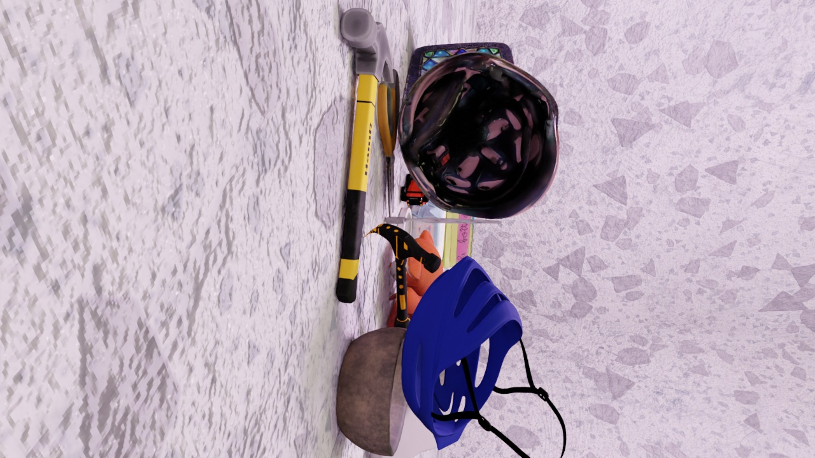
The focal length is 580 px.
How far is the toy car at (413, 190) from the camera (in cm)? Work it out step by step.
Edge pixels: (405, 175), (426, 203)
True span parallel to the image plane: about 6.4 cm
Span in pixels = sqrt((426 - 405)^2 + (203 - 175)^2) = 35 px
Distance from the camera = focal length * true span / span in pixels = 580 * 6.4 / 35 = 106.1 cm
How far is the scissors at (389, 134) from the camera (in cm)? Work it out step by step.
Edge pixels: (395, 70), (387, 213)
True span parallel to the image plane: about 21.1 cm
Span in pixels = sqrt((395 - 387)^2 + (213 - 70)^2) = 143 px
Distance from the camera = focal length * true span / span in pixels = 580 * 21.1 / 143 = 85.6 cm
